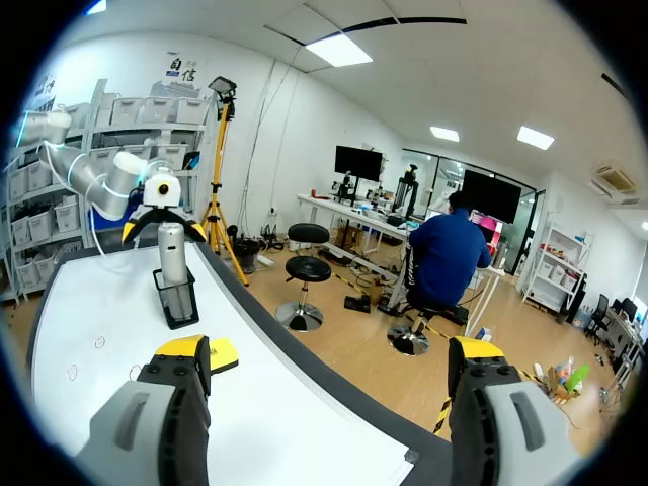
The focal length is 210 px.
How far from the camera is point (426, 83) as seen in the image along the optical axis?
2036 millimetres

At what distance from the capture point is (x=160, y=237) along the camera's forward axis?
283 mm

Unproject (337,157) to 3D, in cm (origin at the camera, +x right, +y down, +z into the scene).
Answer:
(10.4, -113.7, 251.8)

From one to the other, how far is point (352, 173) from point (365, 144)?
208.9cm

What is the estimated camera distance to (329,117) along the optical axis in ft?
10.39

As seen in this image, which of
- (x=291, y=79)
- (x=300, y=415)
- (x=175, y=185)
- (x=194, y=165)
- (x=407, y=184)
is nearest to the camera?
(x=300, y=415)

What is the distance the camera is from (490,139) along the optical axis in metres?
2.86

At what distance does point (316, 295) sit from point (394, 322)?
0.77 metres

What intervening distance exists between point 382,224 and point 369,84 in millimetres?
2451

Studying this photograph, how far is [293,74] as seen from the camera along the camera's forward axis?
91.77 inches

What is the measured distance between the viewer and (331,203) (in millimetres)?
2481

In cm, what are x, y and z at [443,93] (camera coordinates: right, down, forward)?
(163.8, -220.5, 212.5)

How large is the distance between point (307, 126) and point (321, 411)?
3.44 m

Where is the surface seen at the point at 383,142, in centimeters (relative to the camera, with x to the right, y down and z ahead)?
(128.0, -251.3, 452.9)

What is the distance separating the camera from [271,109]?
2398mm

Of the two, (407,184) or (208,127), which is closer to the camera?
(208,127)

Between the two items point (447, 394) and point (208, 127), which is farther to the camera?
point (208, 127)

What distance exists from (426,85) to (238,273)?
3332 mm

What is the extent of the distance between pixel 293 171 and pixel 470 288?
3260mm

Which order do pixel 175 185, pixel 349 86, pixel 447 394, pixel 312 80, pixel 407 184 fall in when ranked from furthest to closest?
pixel 407 184
pixel 349 86
pixel 312 80
pixel 447 394
pixel 175 185

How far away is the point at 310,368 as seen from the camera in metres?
0.33

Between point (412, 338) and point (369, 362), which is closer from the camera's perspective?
point (369, 362)

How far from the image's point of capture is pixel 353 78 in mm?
2474
